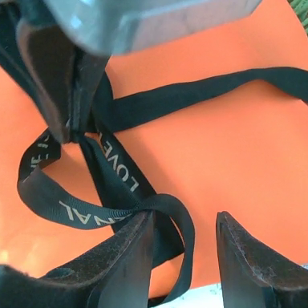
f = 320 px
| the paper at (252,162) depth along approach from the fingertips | 0.08 m |
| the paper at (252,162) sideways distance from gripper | right 0.05 m |
